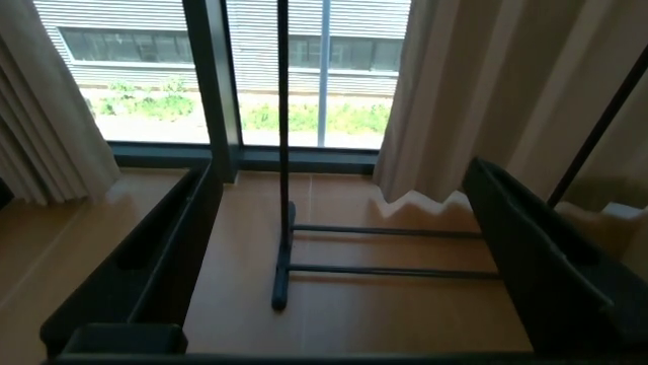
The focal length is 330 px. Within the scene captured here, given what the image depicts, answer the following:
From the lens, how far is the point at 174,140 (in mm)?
1349

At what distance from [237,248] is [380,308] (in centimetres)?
47.7

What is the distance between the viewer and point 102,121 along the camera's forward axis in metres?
1.310

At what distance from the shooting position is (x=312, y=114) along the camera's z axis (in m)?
1.287

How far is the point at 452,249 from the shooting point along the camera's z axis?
109.8cm

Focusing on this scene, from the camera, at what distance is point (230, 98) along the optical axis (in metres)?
1.190

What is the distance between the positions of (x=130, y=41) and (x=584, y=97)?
1.469 m

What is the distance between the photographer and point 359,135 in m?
1.320

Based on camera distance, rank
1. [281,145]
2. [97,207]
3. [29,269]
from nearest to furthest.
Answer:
[281,145] < [29,269] < [97,207]

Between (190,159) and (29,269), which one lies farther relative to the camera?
(190,159)

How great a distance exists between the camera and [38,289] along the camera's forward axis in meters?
0.919

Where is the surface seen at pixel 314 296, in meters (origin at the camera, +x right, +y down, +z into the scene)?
(-0.024, 0.328, 0.937)

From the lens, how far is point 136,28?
1.150 metres

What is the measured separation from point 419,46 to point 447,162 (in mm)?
380

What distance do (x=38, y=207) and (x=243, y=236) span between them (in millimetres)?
755

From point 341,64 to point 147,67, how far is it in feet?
2.350

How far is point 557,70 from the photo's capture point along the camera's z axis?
0.940 meters

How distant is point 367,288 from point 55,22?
1.382 meters

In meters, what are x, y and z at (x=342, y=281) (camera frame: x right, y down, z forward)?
(0.059, 0.297, 0.981)

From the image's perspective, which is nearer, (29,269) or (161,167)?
(29,269)

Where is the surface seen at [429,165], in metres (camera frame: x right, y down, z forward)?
(0.359, -0.051, 1.112)

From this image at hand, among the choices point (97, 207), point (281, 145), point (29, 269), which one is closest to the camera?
point (281, 145)
